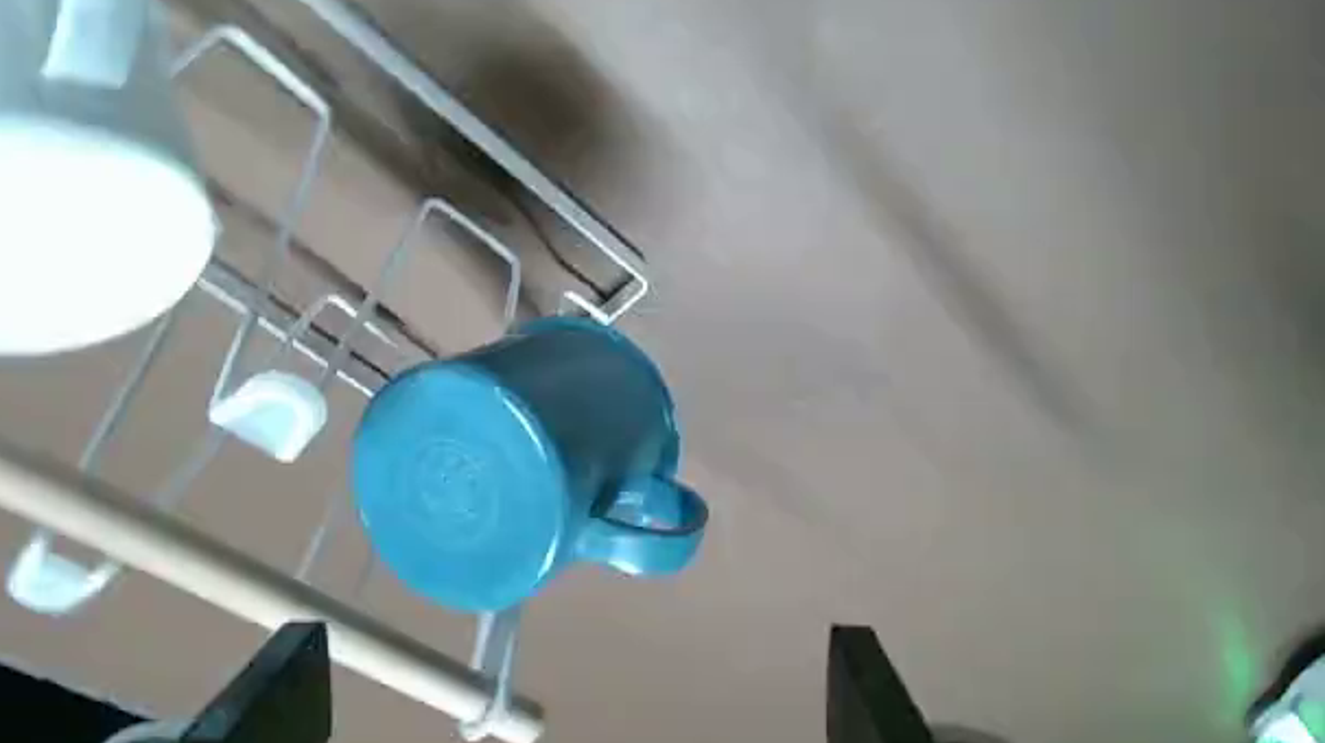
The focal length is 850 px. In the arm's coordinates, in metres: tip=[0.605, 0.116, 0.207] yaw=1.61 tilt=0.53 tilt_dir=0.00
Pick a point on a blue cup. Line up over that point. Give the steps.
Blue cup: pixel (512, 462)
Spot straight below the gripper: (624, 163)
Error right in the image ≈ -0.021 m
Error up in the image ≈ -0.004 m
Image right, in the arm's axes = (cos(yaw), sin(yaw)) = (cos(1.61), sin(1.61)) = (-0.039, 0.999)
Image up, in the arm's axes = (-sin(yaw), cos(yaw)) = (-0.999, -0.039)
Move = error right × image right + error up × image up = -0.021 × (-0.039, 0.999) + (-0.004) × (-0.999, -0.039) = (0.005, -0.021) m
New position = tip + move = (0.605, 0.116) + (0.005, -0.021) = (0.610, 0.095) m
Distance to move = √(0.005² + (-0.021)²) = 0.022 m
Lined up before the move (within 0.02 m)? 0.022 ≥ 0.02, so no
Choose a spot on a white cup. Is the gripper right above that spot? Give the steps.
White cup: pixel (44, 199)
Spot straight below the gripper: (624, 163)
Error right in the image ≈ -0.099 m
Error up in the image ≈ 0.067 m (measured in the arm's xy plane; from this camera angle, the point appears below the landing spot)
Image right, in the arm's axes = (cos(yaw), sin(yaw)) = (cos(1.61), sin(1.61)) = (-0.039, 0.999)
Image up, in the arm's axes = (-sin(yaw), cos(yaw)) = (-0.999, -0.039)
Move = error right × image right + error up × image up = -0.099 × (-0.039, 0.999) + 0.067 × (-0.999, -0.039) = (-0.063, -0.102) m
New position = tip + move = (0.605, 0.116) + (-0.063, -0.102) = (0.542, 0.014) m
Distance to move = √((-0.063)² + (-0.102)²) = 0.120 m
Lined up (within 0.02 m)? 0.120 ≥ 0.02, so no
